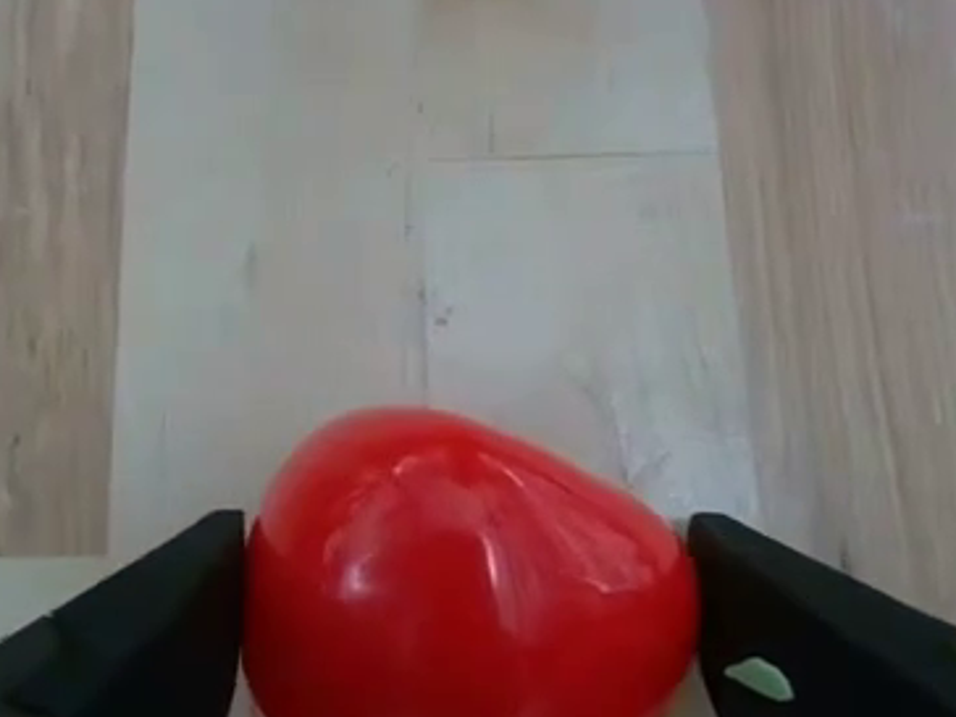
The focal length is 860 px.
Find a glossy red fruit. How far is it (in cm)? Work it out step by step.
Position in the image: (471, 592)
Endpoints: (248, 640), (692, 640)
Span in pixels = 692 - 248 = 444 px
True span ≈ 4.8 cm
Depth = focal length * true span / span in pixels = 860 * 4.8 / 444 = 9.3 cm
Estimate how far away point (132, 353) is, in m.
0.118
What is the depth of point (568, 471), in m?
0.096
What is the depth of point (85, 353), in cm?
11.8
